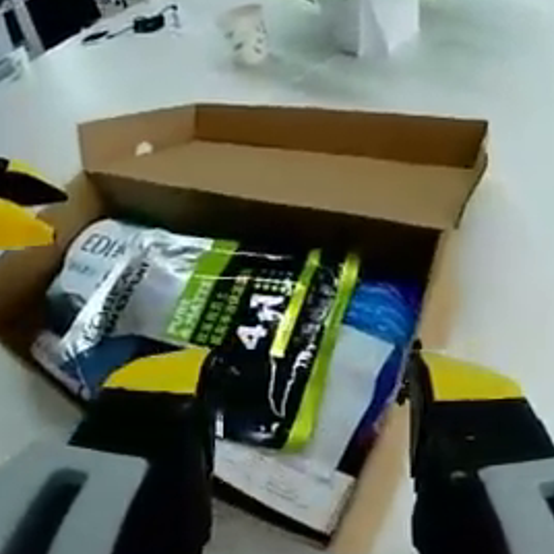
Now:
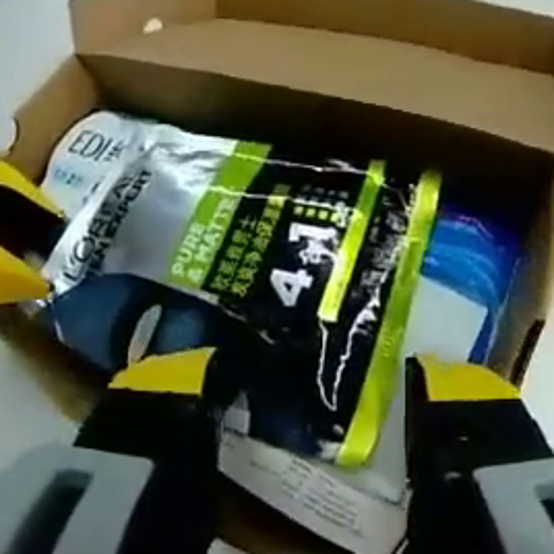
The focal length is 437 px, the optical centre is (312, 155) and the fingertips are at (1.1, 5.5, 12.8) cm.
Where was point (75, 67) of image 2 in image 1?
[84, 181]
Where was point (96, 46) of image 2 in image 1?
[100, 165]
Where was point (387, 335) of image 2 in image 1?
[318, 365]
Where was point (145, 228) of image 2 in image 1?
[146, 303]
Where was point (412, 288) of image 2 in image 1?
[336, 333]
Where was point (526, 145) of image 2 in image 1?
[419, 226]
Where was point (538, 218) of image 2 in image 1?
[428, 277]
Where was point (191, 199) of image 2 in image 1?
[179, 282]
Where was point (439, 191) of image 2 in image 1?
[359, 266]
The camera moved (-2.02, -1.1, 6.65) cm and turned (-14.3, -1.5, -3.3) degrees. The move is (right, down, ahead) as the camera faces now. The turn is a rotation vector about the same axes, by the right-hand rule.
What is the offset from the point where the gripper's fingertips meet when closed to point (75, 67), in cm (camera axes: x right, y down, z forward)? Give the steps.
In image 1: (84, 181)
Lens distortion: too large to triangulate
Estimated depth ≈ 25.5 cm
Right of the camera ≈ -15.7 cm
Down from the camera ≈ -5.8 cm
From the fingertips = (right, down, depth) − fingertips = (-15.7, -5.8, 25.5) − (1.1, 5.5, 12.8) = (-16.8, -11.3, 12.7) cm
Would closing now pinch that exact spot? no
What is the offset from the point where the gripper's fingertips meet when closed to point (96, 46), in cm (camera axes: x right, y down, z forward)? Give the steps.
In image 1: (100, 165)
Lens distortion: too large to triangulate
Estimated depth ≈ 26.6 cm
Right of the camera ≈ -14.8 cm
Down from the camera ≈ -7.4 cm
From the fingertips = (right, down, depth) − fingertips = (-14.8, -7.4, 26.6) − (1.1, 5.5, 12.8) = (-15.9, -12.9, 13.8) cm
Would closing now pinch that exact spot? no
